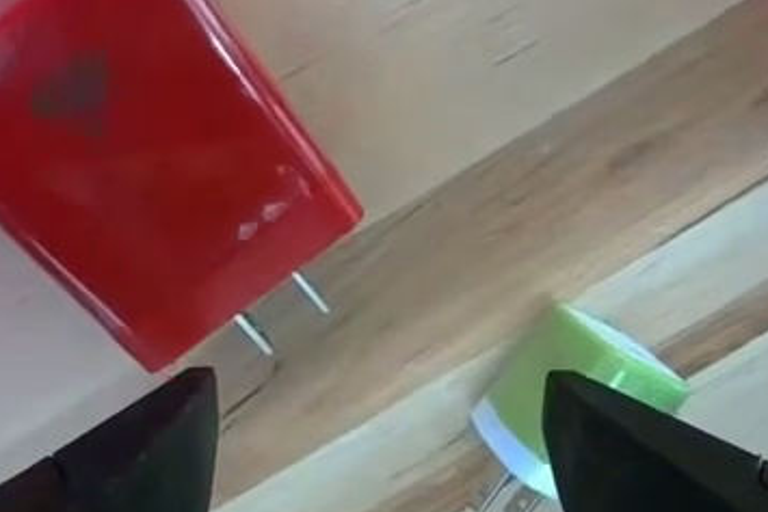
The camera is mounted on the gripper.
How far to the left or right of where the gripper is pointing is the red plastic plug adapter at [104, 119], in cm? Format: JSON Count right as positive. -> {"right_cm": -4}
